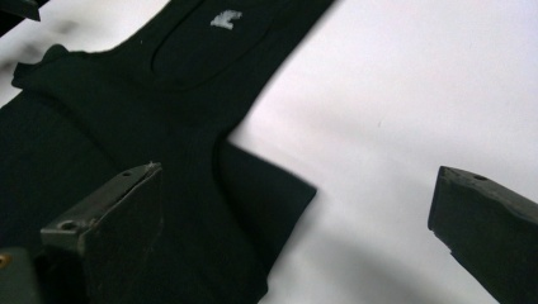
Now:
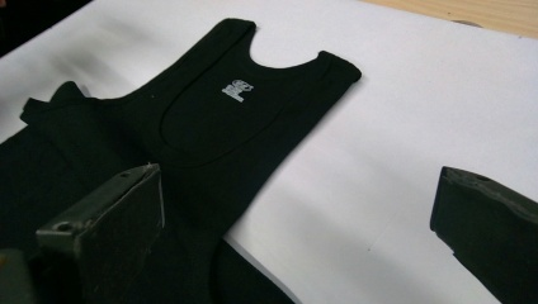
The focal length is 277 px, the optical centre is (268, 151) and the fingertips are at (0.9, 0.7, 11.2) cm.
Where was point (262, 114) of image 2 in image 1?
[253, 33]
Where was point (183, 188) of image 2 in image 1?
[179, 107]
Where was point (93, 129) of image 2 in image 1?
[84, 77]
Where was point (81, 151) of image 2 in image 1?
[74, 98]
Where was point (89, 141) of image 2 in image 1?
[81, 88]
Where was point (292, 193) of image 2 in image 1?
[292, 92]
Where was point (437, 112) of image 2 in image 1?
out of view
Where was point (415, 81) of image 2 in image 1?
out of view
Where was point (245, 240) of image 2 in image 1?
[248, 139]
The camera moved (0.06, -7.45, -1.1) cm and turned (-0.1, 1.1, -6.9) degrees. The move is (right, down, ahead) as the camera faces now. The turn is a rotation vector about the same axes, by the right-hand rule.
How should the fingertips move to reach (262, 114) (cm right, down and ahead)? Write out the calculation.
Match in image 1: (253, 33)
Lens distortion: small
Without the rotation = (253, 33) rotated by (0.1, -1.1, 6.9) degrees = (262, 31)
Disparity in y = 31 - 114 = -83 px
Pixels from centre = 31 - 151 = -120 px
Depth = (focal length × move down - pixels from centre × move ahead) / disparity = (277 × (-7.45) - (-120) × (-1.1)) / (-83) = (-2063.65 - 132) / (-83) = -2195.65 / (-83) = 26.5 cm
Right of the camera = (x - centre x) × depth / focal length = (262 - 268) × 26.5 / 277 = -0.6 cm
Down from the camera = (y - centre y) × depth / focal length = (114 - 151) × 26.5 / 277 = -3.5 cm
Offset = (right, down, depth) - fingertips = (-0.6, -3.5, 26.5) - (0.9, 0.7, 11.2) = (-1.5, -4.2, 15.3) cm
Between the fingers? no
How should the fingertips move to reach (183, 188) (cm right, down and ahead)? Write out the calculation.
Match in image 1: (179, 107)
Lens distortion: small
Without the rotation = (179, 107) rotated by (0.1, -1.1, 6.9) degrees = (179, 95)
Disparity in y = 95 - 188 = -93 px
Pixels from centre = 95 - 151 = -56 px
Depth = (focal length × move down - pixels from centre × move ahead) / disparity = (277 × (-7.45) - (-56) × (-1.1)) / (-93) = (-2063.65 - 61.6) / (-93) = -2125.25 / (-93) = 22.9 cm
Right of the camera = (x - centre x) × depth / focal length = (183 - 268) × 22.9 / 277 = -7.0 cm
Down from the camera = (y - centre y) × depth / focal length = (188 - 151) × 22.9 / 277 = 3.1 cm
Offset = (right, down, depth) - fingertips = (-7.0, 3.1, 22.9) - (0.9, 0.7, 11.2) = (-7.9, 2.4, 11.7) cm
Between the fingers? no
